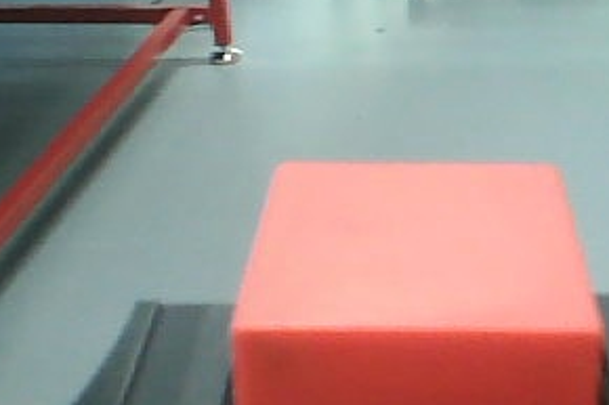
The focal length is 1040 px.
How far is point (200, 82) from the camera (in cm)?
262.3
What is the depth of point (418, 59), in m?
2.648
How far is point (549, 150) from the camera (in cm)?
217.2
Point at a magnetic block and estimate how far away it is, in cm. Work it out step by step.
Position in the image: (418, 330)
Edges: (233, 380), (598, 384)
Span in pixels = √((598 - 233)² + (384 - 380)²) = 365 px
Actual span ≈ 3.7 cm
Depth = focal length · actual span / span in pixels = 1040 · 3.7 / 365 = 10.5 cm
